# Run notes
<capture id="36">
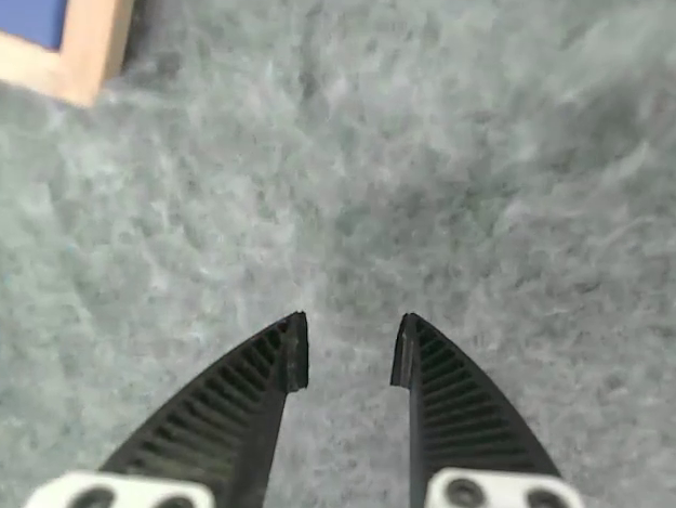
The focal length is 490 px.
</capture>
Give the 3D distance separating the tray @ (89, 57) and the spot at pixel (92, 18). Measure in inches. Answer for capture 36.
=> 0.3in.
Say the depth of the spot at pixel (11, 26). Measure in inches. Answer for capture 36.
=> 4.1in.
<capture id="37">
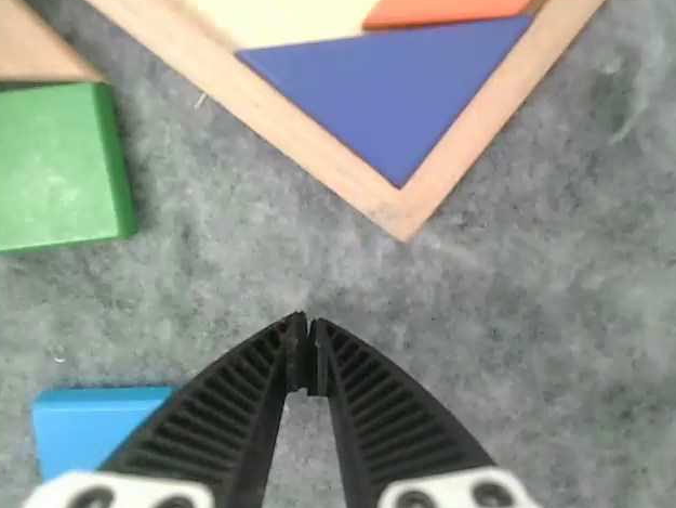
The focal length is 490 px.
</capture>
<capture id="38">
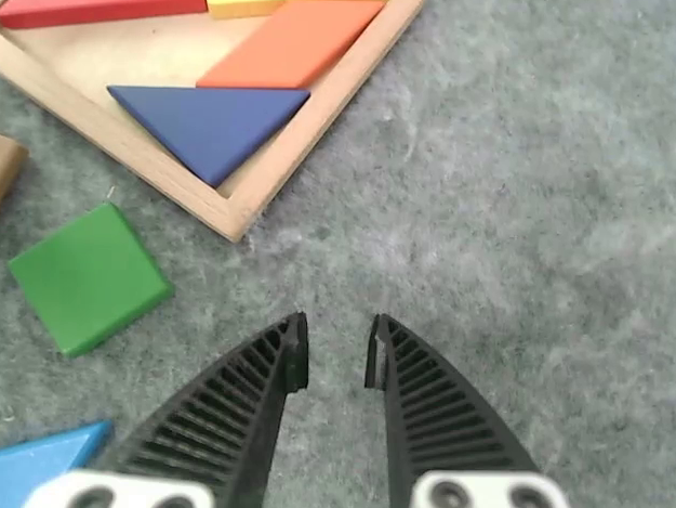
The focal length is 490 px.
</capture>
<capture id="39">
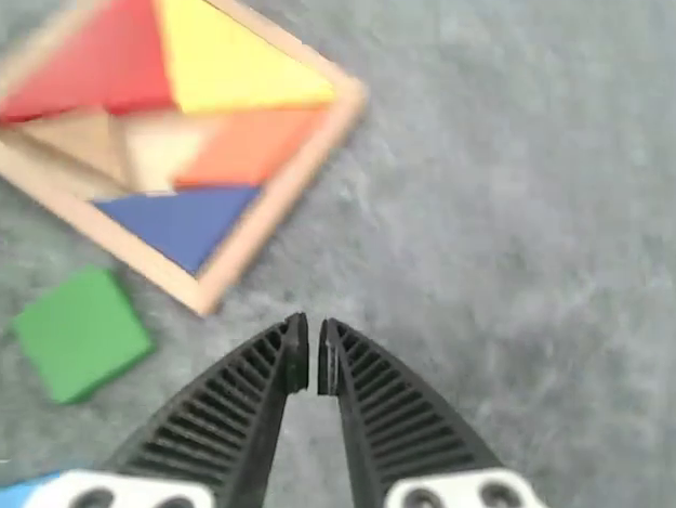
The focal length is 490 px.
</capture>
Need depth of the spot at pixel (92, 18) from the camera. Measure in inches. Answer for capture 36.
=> 4.1in.
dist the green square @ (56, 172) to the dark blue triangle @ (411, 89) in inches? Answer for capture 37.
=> 3.4in.
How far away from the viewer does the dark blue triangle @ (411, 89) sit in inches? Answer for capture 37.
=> 4.6in.
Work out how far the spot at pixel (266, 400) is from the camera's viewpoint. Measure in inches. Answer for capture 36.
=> 3.9in.
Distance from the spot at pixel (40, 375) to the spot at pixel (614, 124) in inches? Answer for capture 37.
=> 6.5in.
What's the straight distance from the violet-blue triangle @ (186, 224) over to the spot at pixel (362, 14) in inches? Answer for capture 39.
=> 5.4in.
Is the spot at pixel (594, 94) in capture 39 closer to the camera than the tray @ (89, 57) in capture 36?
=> No.
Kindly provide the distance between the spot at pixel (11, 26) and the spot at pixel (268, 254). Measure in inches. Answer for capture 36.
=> 3.0in.
